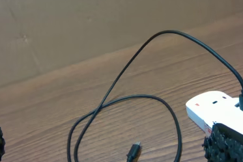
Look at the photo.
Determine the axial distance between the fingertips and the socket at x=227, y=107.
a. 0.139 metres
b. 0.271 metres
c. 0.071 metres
a

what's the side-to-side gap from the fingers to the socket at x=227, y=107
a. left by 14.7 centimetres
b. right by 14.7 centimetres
b

